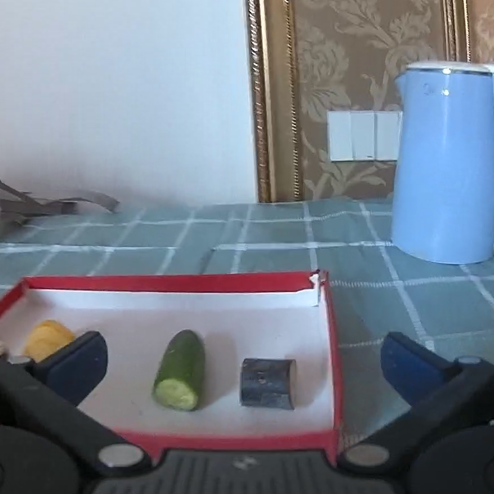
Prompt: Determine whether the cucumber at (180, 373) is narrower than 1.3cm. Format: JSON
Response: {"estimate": false}

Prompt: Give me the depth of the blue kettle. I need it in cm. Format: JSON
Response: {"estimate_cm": 43.8}

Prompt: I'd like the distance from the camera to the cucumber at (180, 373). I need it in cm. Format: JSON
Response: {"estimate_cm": 26.9}

